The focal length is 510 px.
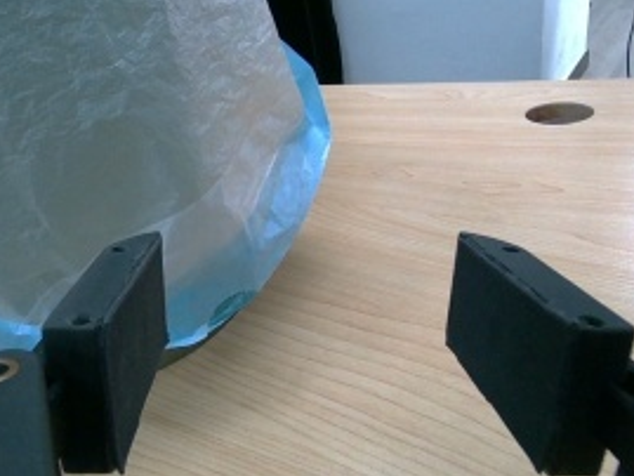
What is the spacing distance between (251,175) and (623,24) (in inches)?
123.43

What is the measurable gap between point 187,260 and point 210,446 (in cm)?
7.8

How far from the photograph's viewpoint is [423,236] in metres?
0.317

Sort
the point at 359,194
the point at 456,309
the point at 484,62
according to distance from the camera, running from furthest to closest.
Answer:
the point at 484,62 → the point at 359,194 → the point at 456,309

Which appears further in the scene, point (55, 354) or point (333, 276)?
point (333, 276)

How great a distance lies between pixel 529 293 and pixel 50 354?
7.4 cm

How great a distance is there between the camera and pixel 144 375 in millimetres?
92

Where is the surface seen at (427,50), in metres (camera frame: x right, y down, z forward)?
(0.383, -0.658, 1.846)

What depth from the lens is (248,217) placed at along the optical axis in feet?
0.727

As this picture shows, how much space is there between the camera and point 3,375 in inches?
2.54

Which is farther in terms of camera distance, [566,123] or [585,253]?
[566,123]

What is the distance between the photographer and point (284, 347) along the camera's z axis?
253 millimetres

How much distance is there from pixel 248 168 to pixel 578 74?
233.9 centimetres

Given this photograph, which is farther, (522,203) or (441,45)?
(441,45)

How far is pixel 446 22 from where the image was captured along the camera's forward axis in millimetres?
1766

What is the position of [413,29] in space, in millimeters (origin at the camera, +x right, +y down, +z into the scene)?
(332, -727, 1829)

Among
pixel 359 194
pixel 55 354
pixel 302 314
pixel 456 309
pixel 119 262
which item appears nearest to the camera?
pixel 55 354

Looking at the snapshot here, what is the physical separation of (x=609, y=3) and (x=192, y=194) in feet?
12.045

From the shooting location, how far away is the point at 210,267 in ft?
0.697

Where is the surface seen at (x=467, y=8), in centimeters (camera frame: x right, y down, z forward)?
(48.3, -74.4, 171.4)

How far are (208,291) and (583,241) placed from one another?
201mm

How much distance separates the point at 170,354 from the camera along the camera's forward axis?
254 millimetres

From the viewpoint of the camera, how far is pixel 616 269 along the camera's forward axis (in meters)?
0.264
